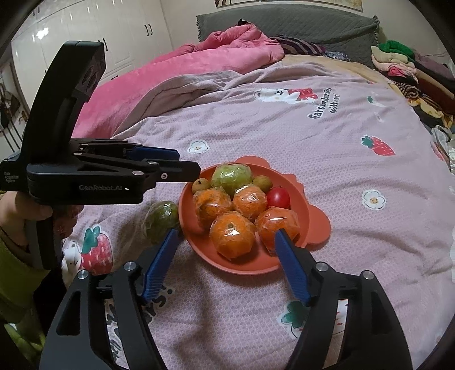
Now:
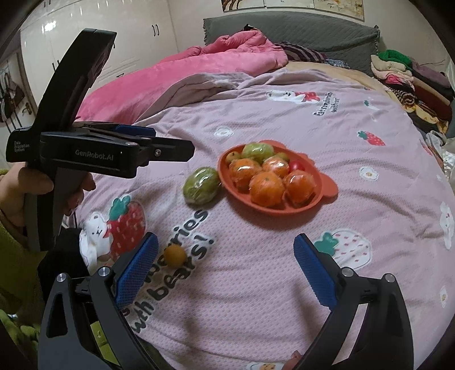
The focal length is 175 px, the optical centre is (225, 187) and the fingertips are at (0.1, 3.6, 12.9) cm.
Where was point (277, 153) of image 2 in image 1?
[255, 178]
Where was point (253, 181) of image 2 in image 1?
[213, 227]
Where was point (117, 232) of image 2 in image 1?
[88, 266]
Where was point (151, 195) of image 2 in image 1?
[117, 228]
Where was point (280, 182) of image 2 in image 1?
[248, 229]
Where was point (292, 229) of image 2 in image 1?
[262, 285]
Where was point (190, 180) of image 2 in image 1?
[148, 218]
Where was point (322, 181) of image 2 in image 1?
[310, 218]
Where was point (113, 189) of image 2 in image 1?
[86, 217]
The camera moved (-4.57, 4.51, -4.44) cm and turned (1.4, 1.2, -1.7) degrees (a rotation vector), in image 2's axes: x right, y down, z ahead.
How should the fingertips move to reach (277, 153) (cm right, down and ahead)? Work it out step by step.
Same point in image 1: (255, 178)
Lens distortion: small
Without the rotation = (255, 178) rotated by (-1.4, -1.2, 1.7) degrees = (251, 183)
Disparity in y = 183 - 153 = 30 px
Pixels from centre = 183 - 187 = -4 px
Depth = (focal length * move down - pixels from centre * move ahead) / disparity = (175 * 4.51 - (-4) * (-4.44)) / 30 = (789.25 - 17.76) / 30 = 771.49 / 30 = 25.7 cm
Right of the camera ≈ 8.0 cm
Down from the camera ≈ -5.2 cm
From the fingertips = (right, down, depth) - fingertips = (8.0, -5.2, 25.7) - (0.1, 3.6, 12.9) = (7.9, -8.8, 12.8) cm
If I closed now, would that point be between the fingertips? no
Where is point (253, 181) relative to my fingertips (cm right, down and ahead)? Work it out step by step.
Same point in image 1: (213, 227)
Lens distortion: small
Without the rotation = (213, 227) rotated by (-1.4, -1.2, 1.7) degrees = (208, 231)
Disparity in y = 231 - 181 = 50 px
Pixels from centre = 231 - 187 = 44 px
Depth = (focal length * move down - pixels from centre * move ahead) / disparity = (175 * 4.51 - 44 * (-4.44)) / 50 = (789.25 - (-195.36)) / 50 = 984.61 / 50 = 19.7 cm
Right of the camera = (x - centre x) * depth / focal length = (253 - 225) * 19.7 / 175 = 3.2 cm
Down from the camera = (y - centre y) * depth / focal length = (181 - 187) * 19.7 / 175 = -0.7 cm
From the fingertips = (right, down, depth) - fingertips = (3.2, -0.7, 19.7) - (0.1, 3.6, 12.9) = (3.1, -4.3, 6.8) cm
If I closed now, would that point be between the fingertips? no
